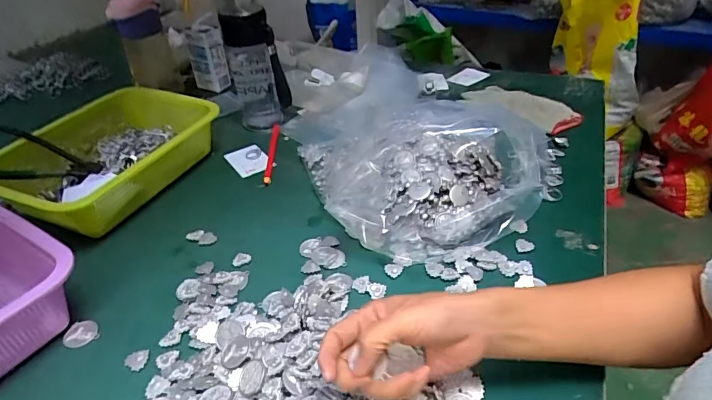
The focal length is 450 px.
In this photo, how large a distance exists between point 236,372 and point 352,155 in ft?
1.044

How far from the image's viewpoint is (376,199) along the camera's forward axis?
505 mm

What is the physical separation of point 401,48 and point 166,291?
143.2cm

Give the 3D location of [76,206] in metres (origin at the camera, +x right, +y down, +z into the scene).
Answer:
(-0.307, 0.007, 0.506)

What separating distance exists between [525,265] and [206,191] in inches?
16.76

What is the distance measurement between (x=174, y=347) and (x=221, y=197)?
24.1 centimetres

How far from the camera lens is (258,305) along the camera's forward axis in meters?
0.455

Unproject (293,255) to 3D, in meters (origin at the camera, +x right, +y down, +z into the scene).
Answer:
(-0.071, 0.064, 0.516)

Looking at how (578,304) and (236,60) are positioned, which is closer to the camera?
(578,304)

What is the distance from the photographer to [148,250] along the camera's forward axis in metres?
0.552

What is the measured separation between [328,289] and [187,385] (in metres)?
0.152

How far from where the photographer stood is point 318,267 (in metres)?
0.492

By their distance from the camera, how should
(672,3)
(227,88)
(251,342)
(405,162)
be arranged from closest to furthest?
1. (251,342)
2. (405,162)
3. (227,88)
4. (672,3)

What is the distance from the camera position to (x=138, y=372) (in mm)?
407

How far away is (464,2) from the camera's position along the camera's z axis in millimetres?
2128

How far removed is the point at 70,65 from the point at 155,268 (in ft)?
2.255

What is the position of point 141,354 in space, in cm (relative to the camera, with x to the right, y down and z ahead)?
(-19.8, 14.3, 41.9)

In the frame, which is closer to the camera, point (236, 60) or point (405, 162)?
point (405, 162)

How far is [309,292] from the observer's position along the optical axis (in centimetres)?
44.6

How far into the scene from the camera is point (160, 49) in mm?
801

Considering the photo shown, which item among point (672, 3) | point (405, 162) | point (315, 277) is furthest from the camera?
point (672, 3)

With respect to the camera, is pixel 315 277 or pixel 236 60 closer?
pixel 315 277

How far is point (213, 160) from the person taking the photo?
69.7cm
